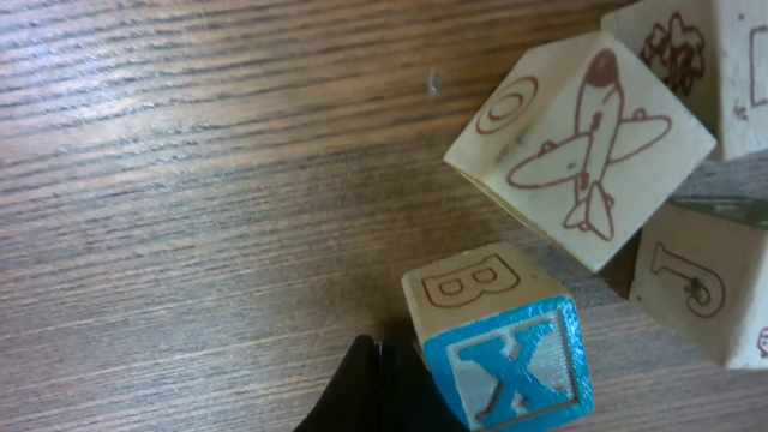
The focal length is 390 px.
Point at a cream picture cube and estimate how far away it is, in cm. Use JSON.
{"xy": [582, 144], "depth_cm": 6.3}
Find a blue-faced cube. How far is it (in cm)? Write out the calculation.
Pixel: (495, 316)
Endpoints: (427, 364), (578, 319)
Size in the image = √((578 - 427)² + (364 - 319)²) = 158 px
Real size ≈ 3.1 cm
Depth = focal length × real size / size in the image = 390 × 3.1 / 158 = 7.7 cm
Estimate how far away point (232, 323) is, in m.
0.101
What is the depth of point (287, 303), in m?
0.100
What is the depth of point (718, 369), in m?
0.116
